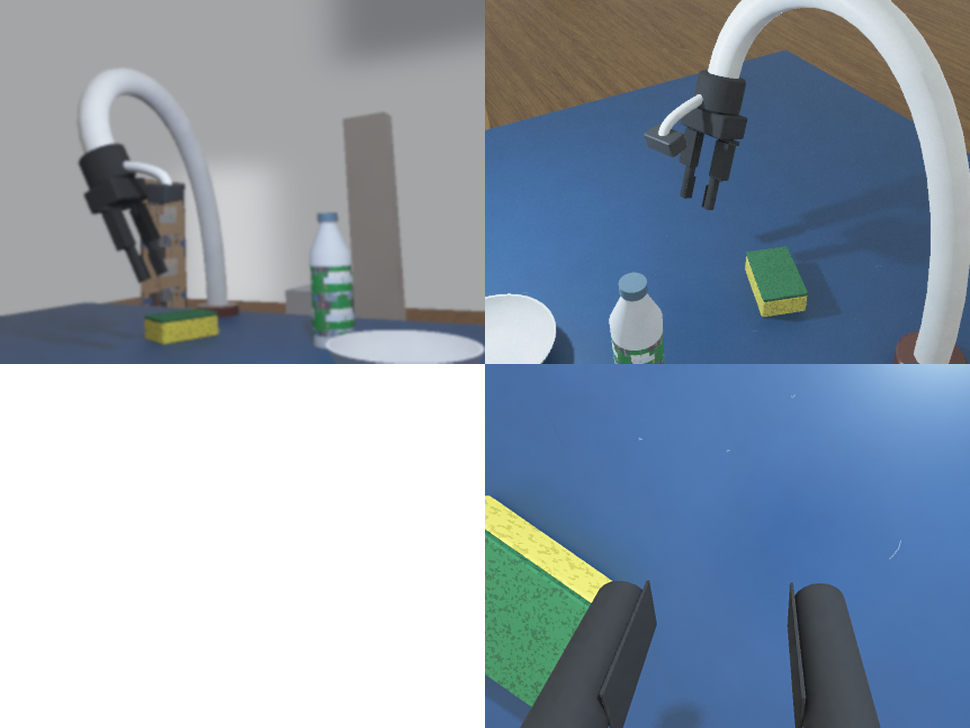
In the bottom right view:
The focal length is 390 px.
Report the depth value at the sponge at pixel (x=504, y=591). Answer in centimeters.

20 cm

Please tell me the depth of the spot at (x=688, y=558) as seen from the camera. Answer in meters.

0.22 m

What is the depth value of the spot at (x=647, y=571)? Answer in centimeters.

22 cm

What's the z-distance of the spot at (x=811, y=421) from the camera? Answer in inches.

8 in

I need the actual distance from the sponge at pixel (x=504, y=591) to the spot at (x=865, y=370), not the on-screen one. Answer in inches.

8 in

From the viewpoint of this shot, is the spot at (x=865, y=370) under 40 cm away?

yes

